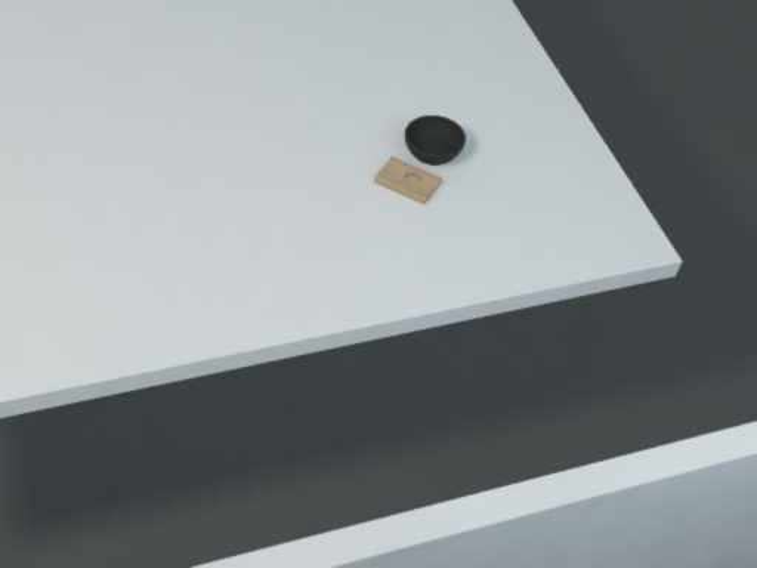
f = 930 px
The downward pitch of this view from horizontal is 51°.
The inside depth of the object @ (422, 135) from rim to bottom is 23 millimetres.
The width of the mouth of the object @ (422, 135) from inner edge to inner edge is 67 millimetres.
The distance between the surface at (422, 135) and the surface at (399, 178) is 86 millimetres.
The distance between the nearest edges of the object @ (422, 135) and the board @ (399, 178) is 10 millimetres.
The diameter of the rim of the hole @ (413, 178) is 21 millimetres.
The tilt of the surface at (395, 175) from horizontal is 1°.
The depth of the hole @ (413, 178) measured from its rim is 6 millimetres.
